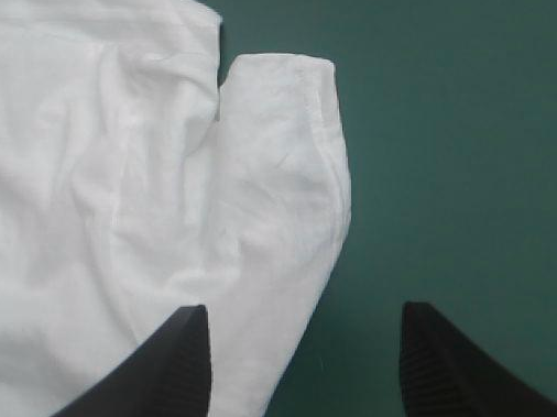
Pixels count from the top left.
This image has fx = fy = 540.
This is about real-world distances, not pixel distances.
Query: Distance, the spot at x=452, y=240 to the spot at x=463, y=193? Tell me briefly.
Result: Roughly 2.6cm in a straight line.
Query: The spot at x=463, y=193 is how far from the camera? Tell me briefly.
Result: 28.3cm.
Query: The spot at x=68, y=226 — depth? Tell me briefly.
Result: Somewhere near 28.6cm.
